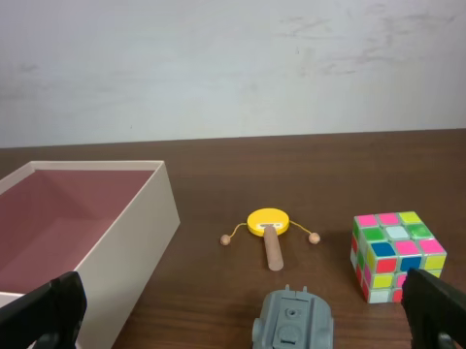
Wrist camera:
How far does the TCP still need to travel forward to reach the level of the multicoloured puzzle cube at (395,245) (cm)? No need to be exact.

14

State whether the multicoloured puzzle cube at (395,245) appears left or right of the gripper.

right

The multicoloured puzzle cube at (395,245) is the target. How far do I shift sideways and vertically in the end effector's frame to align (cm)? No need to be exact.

13 right; 9 down

